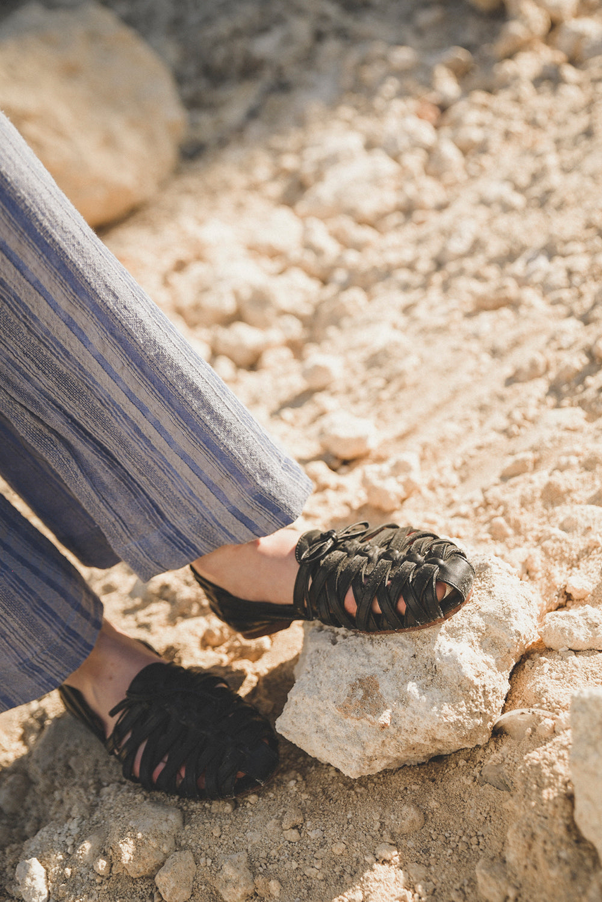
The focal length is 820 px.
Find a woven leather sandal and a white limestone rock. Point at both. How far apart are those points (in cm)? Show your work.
Woven leather sandal: at (367, 576), depth ≈ 71.2 cm
White limestone rock: at (412, 682), depth ≈ 69.3 cm
Offset in the image plane ≈ 9.4 cm
Depth offset = 71.2 - 69.3 = 1.9 cm
Straight-line distance = √(offset in the image plane² + depth offset²) = √(9.4² + 1.9²) = 9.6 cm
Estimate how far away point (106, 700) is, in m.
0.770
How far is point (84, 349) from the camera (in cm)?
63.5
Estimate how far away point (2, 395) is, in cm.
65.5
